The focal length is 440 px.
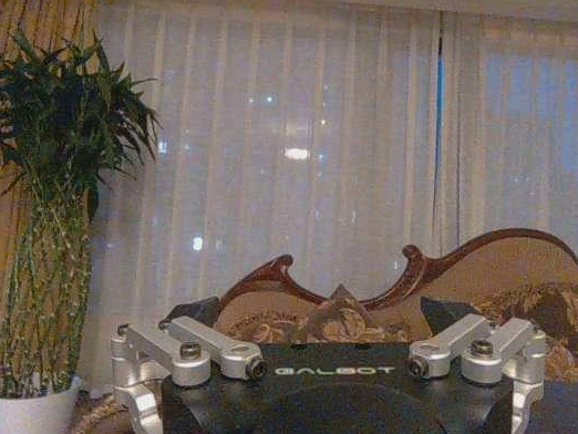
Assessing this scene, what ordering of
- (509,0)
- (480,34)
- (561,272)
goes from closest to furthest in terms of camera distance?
(561,272) → (509,0) → (480,34)

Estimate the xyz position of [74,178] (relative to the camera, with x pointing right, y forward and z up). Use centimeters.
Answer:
(-87.8, 180.1, 15.8)

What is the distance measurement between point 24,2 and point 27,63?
1.051 m

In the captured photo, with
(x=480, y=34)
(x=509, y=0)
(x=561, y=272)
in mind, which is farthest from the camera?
(x=480, y=34)

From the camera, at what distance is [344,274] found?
256.0cm

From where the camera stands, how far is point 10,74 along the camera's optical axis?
1.681m

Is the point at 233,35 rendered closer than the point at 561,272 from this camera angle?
No

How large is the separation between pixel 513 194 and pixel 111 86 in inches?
89.43

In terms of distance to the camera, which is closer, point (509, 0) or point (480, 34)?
point (509, 0)

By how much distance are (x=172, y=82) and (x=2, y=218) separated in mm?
1186

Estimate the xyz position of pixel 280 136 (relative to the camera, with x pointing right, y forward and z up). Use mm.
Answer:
(-47, 2564, 474)

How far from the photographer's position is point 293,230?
8.401ft

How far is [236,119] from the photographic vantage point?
256.4 cm

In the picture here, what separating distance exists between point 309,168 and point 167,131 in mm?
858

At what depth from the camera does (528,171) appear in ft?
8.555

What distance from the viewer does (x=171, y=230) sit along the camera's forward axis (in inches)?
100.05

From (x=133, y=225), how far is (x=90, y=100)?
3.059 ft

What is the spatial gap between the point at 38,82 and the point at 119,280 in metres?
1.219

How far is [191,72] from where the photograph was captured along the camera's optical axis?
2566mm

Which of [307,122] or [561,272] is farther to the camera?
[307,122]

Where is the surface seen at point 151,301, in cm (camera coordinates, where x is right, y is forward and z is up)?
(-78.5, 251.9, -48.2)

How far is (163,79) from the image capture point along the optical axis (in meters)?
2.561

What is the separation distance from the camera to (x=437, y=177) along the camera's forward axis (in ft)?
8.547
